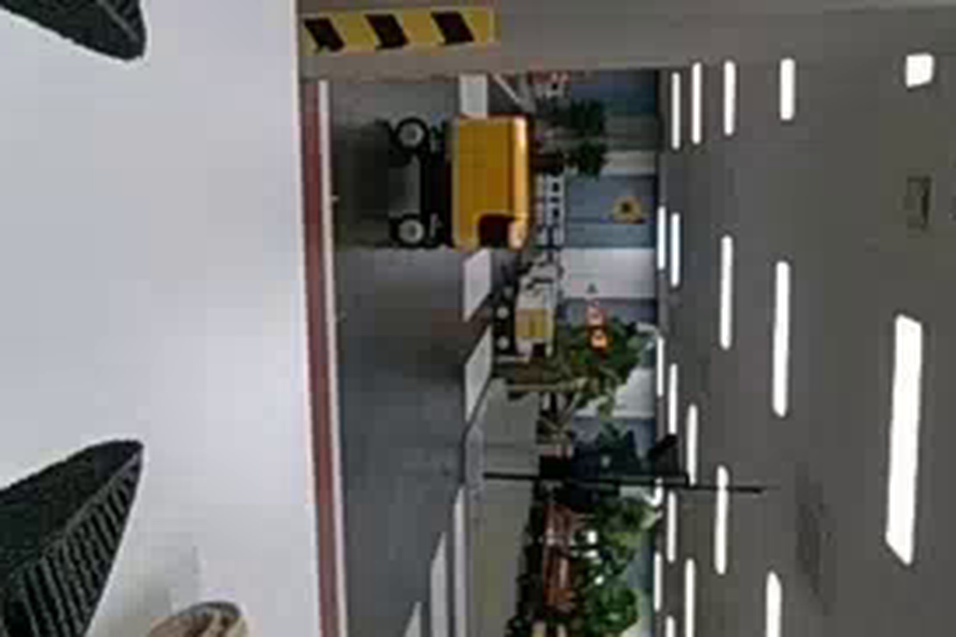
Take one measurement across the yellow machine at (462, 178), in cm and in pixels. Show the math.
Real span ≈ 69.6 cm
Opposite edges: (462, 120), (462, 246)
Span in the image = 246 - 120 = 126 px
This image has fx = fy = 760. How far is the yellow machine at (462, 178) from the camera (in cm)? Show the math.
Depth = focal length · real span / span in the image = 760 · 69.6 / 126 = 419.8 cm
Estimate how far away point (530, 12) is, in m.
2.092
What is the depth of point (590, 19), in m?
2.062
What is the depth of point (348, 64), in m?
2.589
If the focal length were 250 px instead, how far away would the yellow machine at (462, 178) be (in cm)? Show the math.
Depth = focal length · real span / span in the image = 250 · 69.6 / 126 = 138.1 cm
